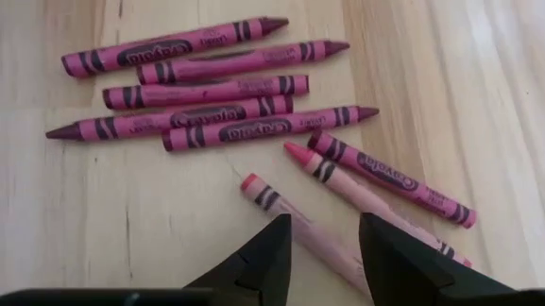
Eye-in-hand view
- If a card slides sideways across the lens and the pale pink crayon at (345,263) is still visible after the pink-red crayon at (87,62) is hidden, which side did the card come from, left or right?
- left
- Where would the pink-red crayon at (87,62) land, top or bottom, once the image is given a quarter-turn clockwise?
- top
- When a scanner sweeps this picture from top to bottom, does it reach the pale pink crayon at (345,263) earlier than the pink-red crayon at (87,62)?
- no
